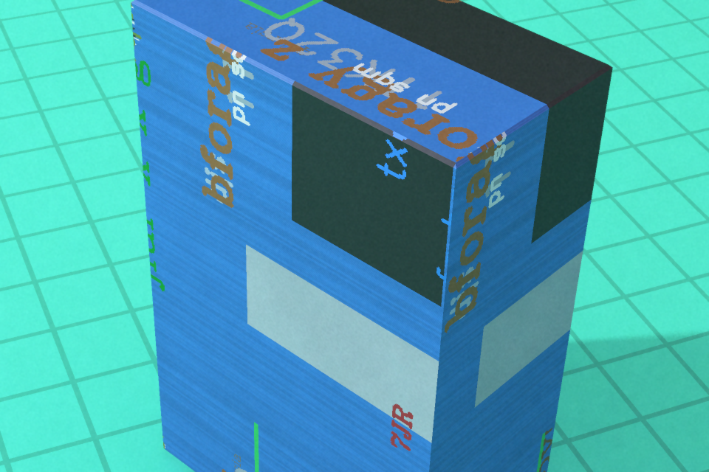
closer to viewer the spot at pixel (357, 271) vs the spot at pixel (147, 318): The spot at pixel (357, 271).
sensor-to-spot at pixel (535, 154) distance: 309 mm.
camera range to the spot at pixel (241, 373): 378 mm.
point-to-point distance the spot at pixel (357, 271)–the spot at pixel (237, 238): 41 mm.
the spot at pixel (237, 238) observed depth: 351 mm.
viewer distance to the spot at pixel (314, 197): 322 mm.
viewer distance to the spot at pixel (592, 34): 642 mm.
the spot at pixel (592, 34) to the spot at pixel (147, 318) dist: 270 mm.
